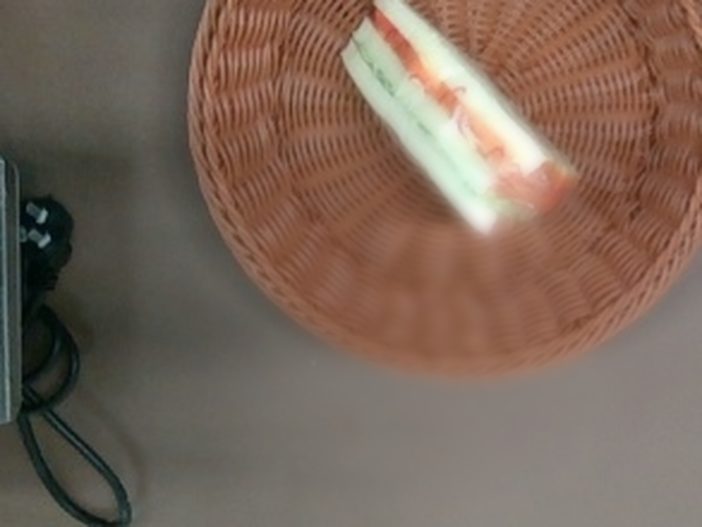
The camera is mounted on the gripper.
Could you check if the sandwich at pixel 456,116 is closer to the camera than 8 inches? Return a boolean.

false

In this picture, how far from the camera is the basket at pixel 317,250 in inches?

about 22.2 inches

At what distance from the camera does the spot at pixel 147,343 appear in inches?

about 24.6 inches

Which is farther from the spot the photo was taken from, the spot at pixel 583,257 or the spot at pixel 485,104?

the spot at pixel 583,257

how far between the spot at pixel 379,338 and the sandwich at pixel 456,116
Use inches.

about 6.4 inches

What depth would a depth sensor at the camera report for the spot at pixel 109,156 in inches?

about 23.2 inches

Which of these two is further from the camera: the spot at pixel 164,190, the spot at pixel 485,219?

the spot at pixel 164,190

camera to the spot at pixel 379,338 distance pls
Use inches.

about 21.8 inches

